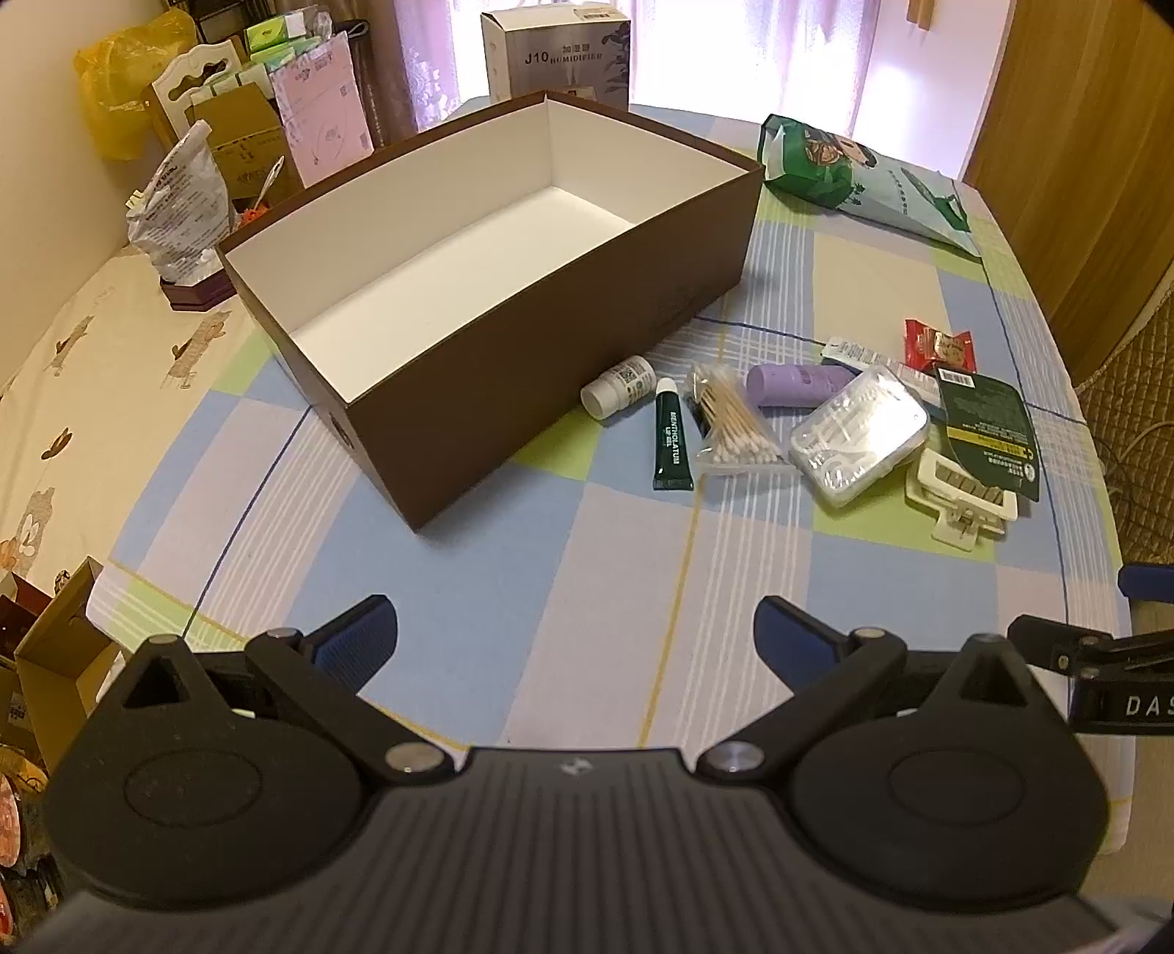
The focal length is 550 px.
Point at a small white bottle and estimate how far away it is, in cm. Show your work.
Position in the image: (629, 382)
Edge pixels: (584, 407), (652, 368)
Span in pixels = √((652 − 584)² + (407 − 368)²) = 78 px
Actual span ≈ 5.3 cm
Distance from the camera = focal length × actual span / span in pixels = 550 × 5.3 / 78 = 37.4 cm
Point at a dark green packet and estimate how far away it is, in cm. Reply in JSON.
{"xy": [988, 422], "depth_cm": 32.4}
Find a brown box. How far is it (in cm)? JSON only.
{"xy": [442, 293], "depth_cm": 44.4}
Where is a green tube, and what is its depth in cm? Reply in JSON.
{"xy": [670, 475], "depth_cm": 33.8}
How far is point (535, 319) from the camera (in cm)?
28.2
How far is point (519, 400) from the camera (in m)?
0.320
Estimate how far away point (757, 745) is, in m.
0.061
